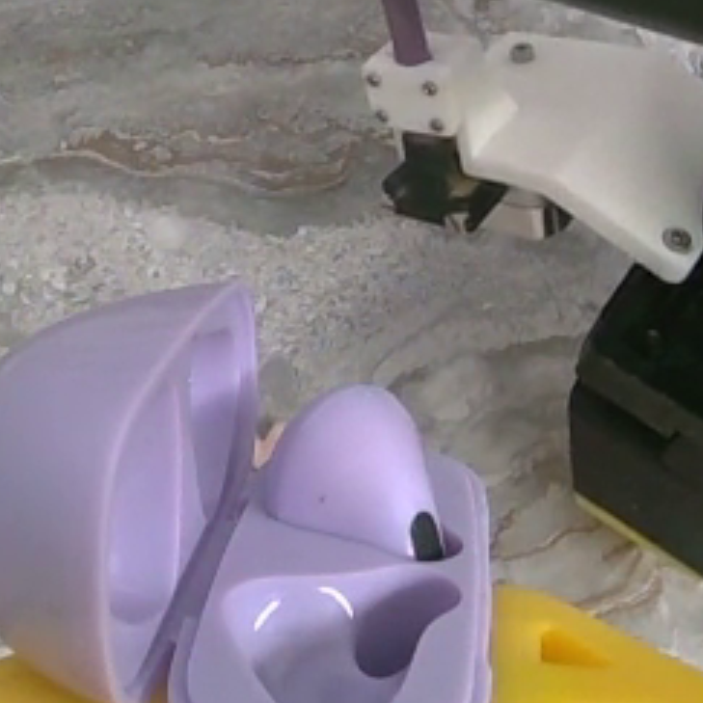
Prompt: which one is shorter in length in real life, the lid or the seated earbud?
Response: the seated earbud

Prompt: From the camera's view, to reach the seated earbud, which way must the lid travel horizontally?
Response: right

Prompt: Seen from the wrist camera, is moving the lid toward the lilac case near x=325, y=655 a move to the right or to the left?
Response: right

Prompt: Please state whether the seated earbud is down or up from the lilac case near x=325, y=655 in the image frame.
Response: up

Prompt: The lid stays where it is. Does the lilac case near x=325, y=655 need to move up or down in the image to get there?
Response: up

